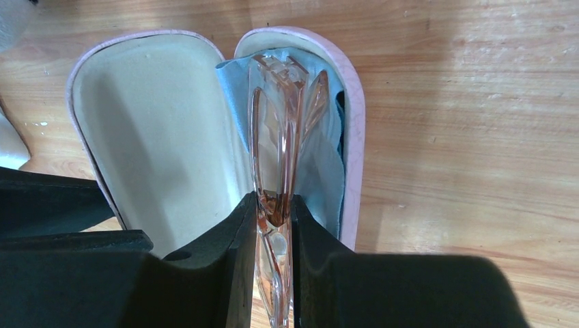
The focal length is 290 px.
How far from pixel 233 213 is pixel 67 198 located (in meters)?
0.069

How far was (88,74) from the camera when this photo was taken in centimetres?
9.9

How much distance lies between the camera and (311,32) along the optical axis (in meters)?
0.105

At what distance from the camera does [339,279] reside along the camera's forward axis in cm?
3.2

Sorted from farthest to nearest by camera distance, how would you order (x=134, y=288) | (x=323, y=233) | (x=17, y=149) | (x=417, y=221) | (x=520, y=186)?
(x=17, y=149)
(x=417, y=221)
(x=520, y=186)
(x=323, y=233)
(x=134, y=288)

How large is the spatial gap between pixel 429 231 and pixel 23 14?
225 mm

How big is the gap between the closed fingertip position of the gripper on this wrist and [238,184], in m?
0.021

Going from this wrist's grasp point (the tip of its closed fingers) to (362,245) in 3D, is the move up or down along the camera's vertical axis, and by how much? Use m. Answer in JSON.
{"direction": "down", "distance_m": 0.027}

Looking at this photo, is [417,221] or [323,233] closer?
[323,233]

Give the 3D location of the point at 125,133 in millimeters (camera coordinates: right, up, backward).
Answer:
(-64, 12, -116)

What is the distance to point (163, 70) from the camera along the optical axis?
11.3cm

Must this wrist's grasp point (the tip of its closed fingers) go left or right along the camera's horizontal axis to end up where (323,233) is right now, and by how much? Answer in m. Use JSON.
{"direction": "right", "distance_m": 0.017}

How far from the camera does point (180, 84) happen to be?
0.119m

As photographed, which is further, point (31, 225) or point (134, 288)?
point (31, 225)

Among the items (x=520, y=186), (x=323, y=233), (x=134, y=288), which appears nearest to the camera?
(x=134, y=288)

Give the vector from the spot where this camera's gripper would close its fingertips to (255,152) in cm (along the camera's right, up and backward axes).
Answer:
(-0.8, 2.4, 2.4)

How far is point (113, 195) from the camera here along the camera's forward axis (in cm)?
12.2

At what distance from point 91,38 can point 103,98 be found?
0.088 meters

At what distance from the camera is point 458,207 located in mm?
130

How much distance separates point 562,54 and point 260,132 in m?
0.104

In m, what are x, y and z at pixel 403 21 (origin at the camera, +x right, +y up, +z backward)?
(0.041, 0.050, -0.103)

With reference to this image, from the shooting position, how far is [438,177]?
4.99 inches

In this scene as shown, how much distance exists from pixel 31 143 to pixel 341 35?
0.929ft

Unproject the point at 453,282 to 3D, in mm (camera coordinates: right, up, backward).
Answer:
(18, -13, -31)

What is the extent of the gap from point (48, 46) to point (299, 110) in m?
0.179

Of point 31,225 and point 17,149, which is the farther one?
point 17,149

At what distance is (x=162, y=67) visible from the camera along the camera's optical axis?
0.112 m
